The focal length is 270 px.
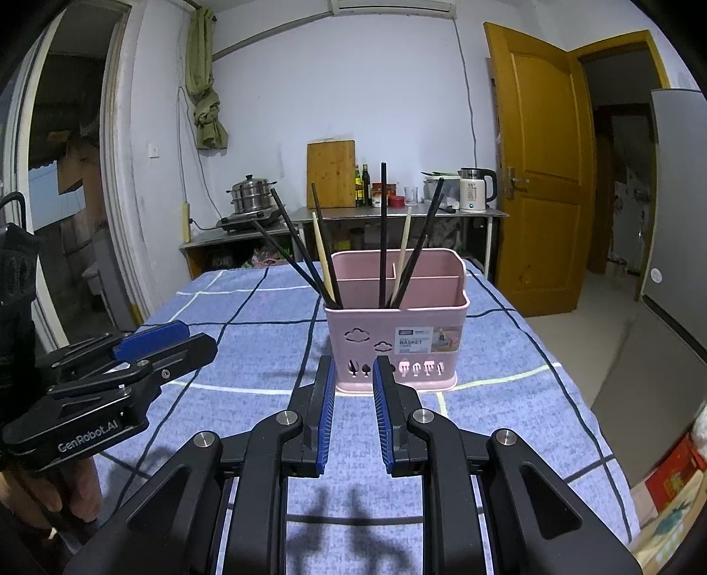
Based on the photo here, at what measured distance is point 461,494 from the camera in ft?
0.155

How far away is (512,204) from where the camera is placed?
127.6 centimetres

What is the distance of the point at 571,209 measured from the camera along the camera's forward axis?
125.2 centimetres

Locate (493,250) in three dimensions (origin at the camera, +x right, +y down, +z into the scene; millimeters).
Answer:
(854, -287, 1466)

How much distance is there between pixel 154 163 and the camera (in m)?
1.034

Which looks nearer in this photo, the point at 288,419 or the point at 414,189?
the point at 288,419

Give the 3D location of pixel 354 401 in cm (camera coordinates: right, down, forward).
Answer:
(0.4, 11.5, 29.0)

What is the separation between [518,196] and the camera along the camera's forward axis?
1.252 metres

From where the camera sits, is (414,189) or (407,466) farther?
(414,189)

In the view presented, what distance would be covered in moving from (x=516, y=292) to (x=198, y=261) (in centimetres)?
199.8

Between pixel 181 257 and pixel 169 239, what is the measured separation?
0.141 m

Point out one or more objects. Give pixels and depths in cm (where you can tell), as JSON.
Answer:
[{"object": "chopsticks", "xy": [383, 230]}, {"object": "basket", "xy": [393, 341], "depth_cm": 27.0}]

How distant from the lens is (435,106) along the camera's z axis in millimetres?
1372

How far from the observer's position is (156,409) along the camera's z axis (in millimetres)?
271

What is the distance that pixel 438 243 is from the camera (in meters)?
1.576

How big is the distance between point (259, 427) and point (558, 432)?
0.295 metres

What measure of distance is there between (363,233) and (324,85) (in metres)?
1.045

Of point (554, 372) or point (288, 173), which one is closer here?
point (554, 372)
